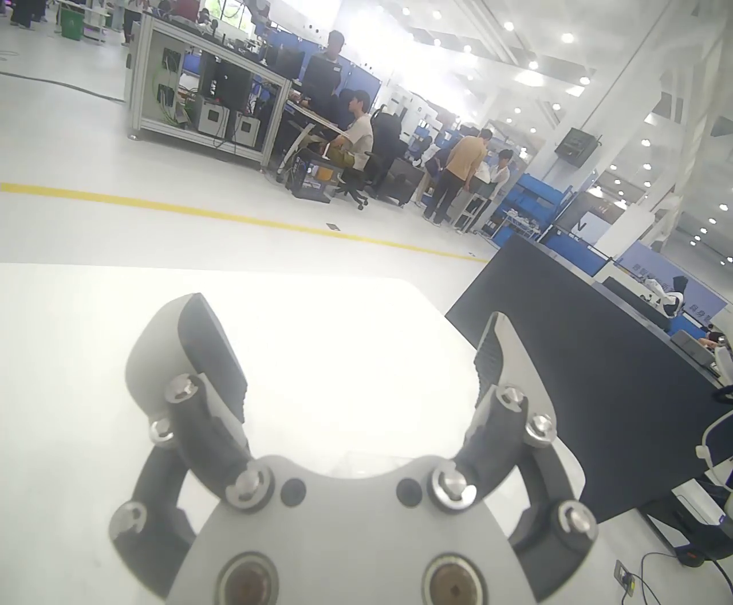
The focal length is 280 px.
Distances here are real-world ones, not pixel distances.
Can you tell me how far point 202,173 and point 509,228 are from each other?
5.400m

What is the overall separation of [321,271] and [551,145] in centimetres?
591.6

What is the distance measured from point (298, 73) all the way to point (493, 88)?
204.79 inches

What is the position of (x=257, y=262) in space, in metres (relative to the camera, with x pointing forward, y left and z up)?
(1.797, 0.651, 0.278)

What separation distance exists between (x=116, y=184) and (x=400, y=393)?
229.0cm

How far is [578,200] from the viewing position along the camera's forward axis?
4935 millimetres

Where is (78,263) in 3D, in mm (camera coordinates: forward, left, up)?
(1169, 1262, 189)

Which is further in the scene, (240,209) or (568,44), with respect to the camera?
(568,44)

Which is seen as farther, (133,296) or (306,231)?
(306,231)

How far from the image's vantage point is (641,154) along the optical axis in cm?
465.0

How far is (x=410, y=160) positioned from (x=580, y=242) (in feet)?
11.427

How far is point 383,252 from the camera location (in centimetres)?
290.9

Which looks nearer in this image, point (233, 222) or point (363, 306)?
point (363, 306)

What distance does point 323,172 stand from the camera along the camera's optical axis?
120.49 inches

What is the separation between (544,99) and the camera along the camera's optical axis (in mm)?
5266

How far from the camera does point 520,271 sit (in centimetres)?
83.0

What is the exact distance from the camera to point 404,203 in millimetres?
4827

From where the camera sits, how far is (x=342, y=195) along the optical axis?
3.811 m

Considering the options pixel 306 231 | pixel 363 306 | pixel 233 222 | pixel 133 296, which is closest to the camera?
pixel 133 296

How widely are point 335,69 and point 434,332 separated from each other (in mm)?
2999

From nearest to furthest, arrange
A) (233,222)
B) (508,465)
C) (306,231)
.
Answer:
1. (508,465)
2. (233,222)
3. (306,231)

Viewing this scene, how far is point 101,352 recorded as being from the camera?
0.943 ft

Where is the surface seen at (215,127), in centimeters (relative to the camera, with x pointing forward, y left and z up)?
(256.1, 136.2, 171.4)
